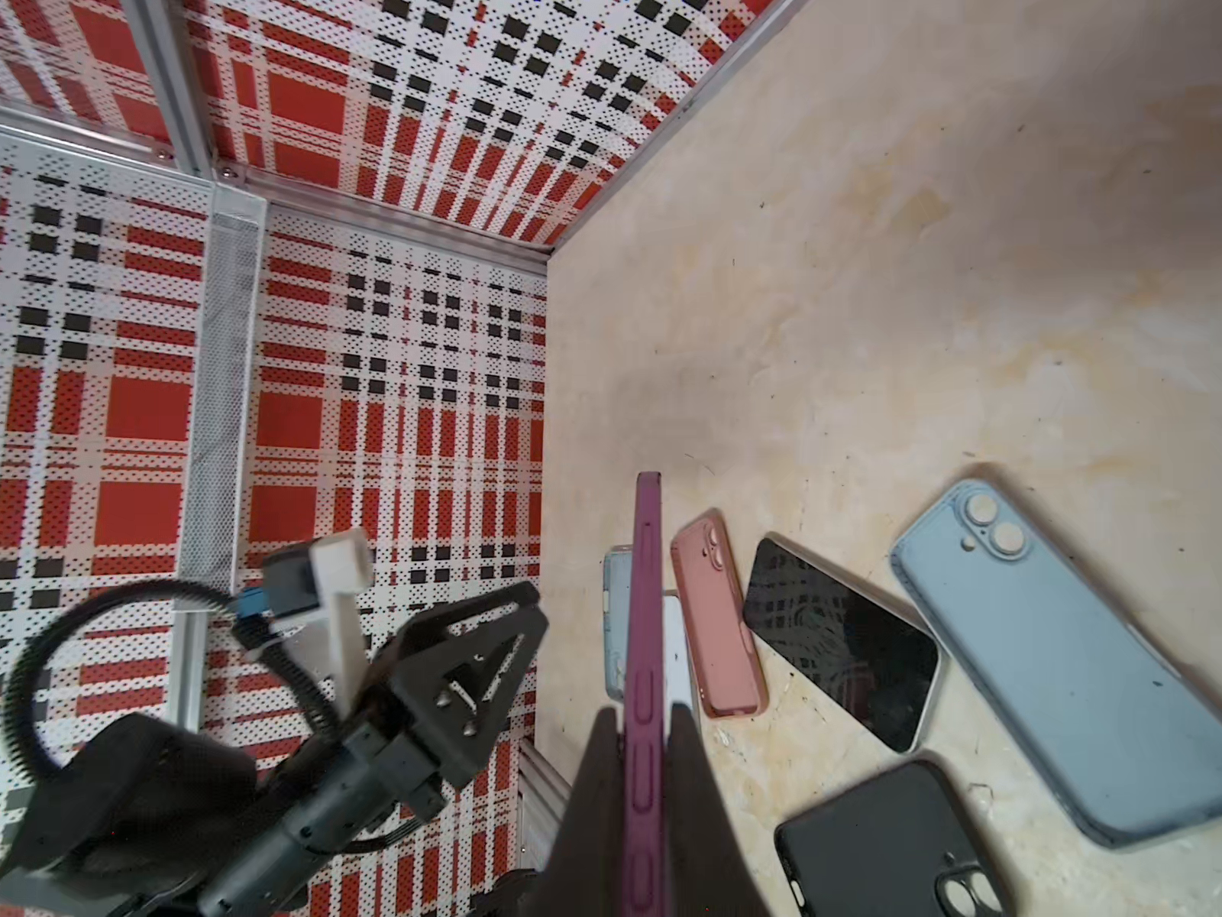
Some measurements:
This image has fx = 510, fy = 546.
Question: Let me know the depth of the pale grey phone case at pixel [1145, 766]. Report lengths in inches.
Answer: 8.4 in.

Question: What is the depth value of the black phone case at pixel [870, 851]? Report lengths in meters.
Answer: 0.313 m.

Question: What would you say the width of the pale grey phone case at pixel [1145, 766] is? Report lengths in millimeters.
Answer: 74 mm.

